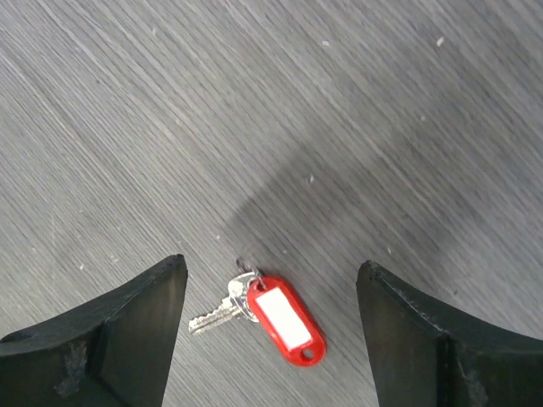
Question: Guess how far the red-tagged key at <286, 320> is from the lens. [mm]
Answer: 179 millimeters.

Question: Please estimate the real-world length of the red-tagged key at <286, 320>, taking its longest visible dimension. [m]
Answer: 0.047 meters.

